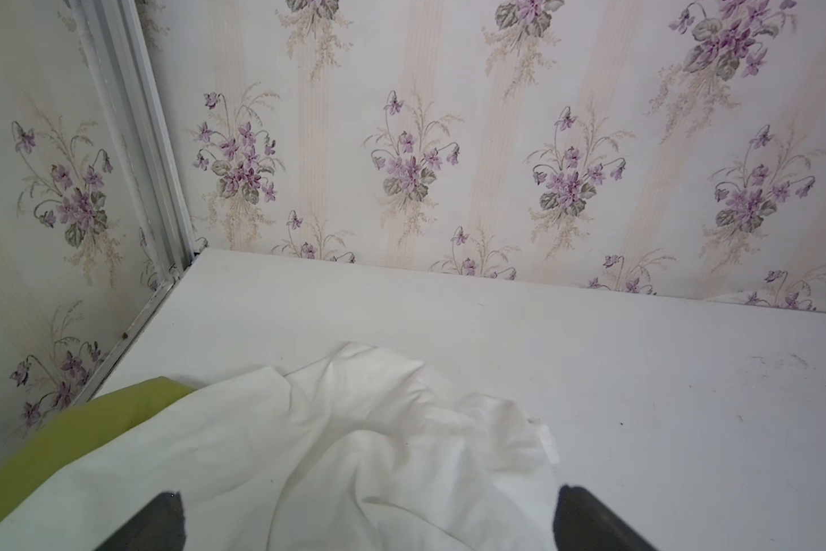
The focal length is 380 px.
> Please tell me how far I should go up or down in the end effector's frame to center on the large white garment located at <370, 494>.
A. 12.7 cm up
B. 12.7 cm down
B.
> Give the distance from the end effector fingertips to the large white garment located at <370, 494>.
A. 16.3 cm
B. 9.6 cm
A.
